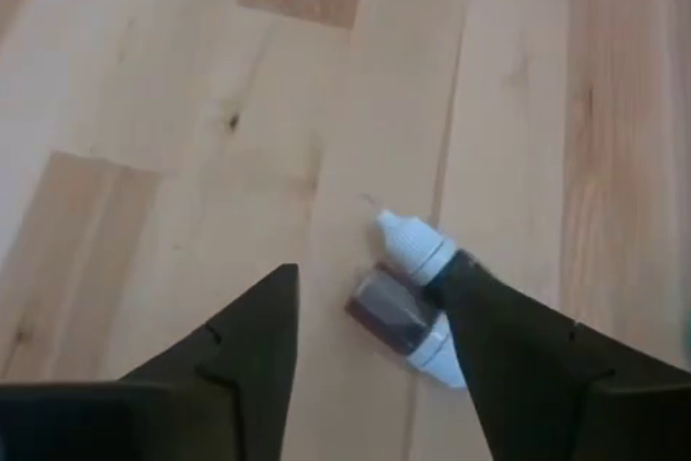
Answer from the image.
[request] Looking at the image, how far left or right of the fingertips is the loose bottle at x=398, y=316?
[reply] 1 cm to the right
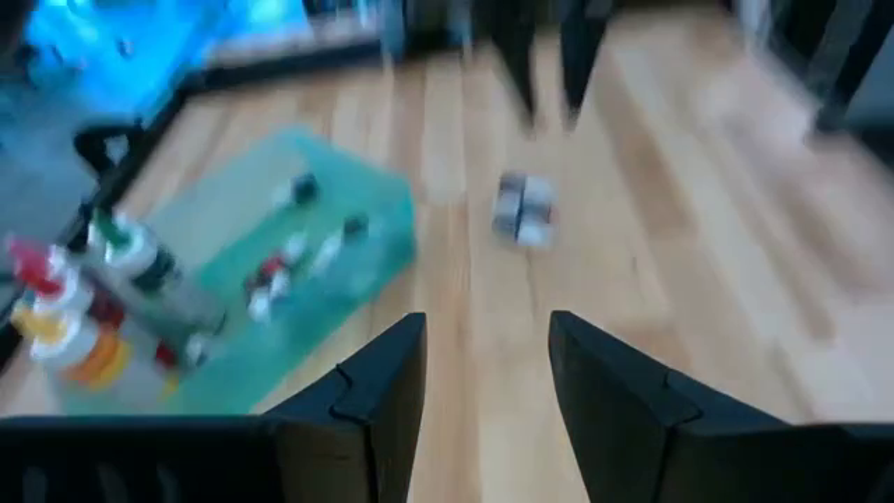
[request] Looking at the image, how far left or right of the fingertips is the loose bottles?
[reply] 5 cm to the right
